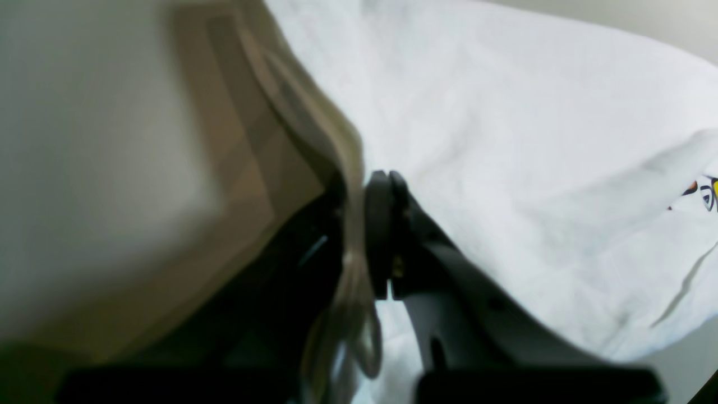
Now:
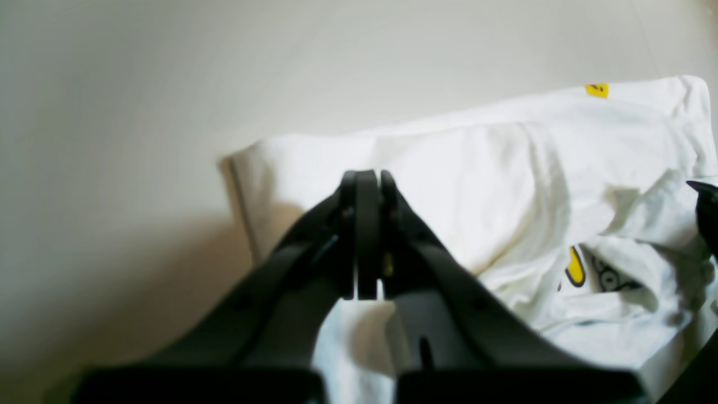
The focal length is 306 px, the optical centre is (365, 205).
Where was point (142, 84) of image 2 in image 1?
out of view
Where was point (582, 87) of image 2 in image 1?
out of view
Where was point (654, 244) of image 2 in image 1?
out of view
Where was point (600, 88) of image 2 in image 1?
out of view
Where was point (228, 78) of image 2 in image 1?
out of view
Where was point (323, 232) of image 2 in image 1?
on the gripper
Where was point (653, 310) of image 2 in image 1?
out of view
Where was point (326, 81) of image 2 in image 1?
out of view
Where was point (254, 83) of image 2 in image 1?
out of view
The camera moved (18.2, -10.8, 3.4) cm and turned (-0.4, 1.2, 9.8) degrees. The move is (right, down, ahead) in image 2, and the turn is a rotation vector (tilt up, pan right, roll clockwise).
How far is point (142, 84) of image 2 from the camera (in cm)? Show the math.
Same point in image 1: out of view, so can't triangulate
Depth by eye: about 14.7 cm
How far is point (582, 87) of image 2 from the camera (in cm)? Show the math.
Same point in image 1: out of view, so can't triangulate
Depth by eye: about 25.9 cm
